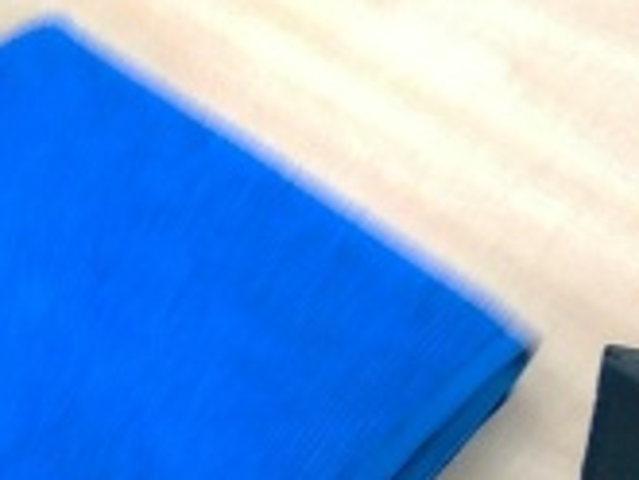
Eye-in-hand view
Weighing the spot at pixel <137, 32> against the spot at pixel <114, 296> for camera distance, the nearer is the spot at pixel <114, 296>.
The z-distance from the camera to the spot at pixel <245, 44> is 24.7 centimetres.
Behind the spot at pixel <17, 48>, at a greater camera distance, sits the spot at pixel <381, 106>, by 3.4 centimetres.
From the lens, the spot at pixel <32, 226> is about 16.9 centimetres away.
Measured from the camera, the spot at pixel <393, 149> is 22.2 centimetres away.
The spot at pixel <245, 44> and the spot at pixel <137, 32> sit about 3.2 centimetres from each other.
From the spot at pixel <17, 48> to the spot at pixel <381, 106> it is 9.5 centimetres.
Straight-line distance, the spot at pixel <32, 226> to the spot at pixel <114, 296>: 2.5 centimetres.
